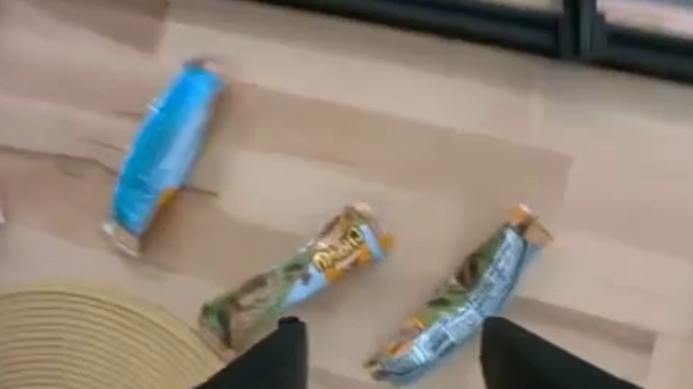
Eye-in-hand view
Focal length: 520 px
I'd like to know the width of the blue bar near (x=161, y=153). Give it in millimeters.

38 mm

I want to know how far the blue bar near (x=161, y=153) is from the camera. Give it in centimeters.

31.8 cm

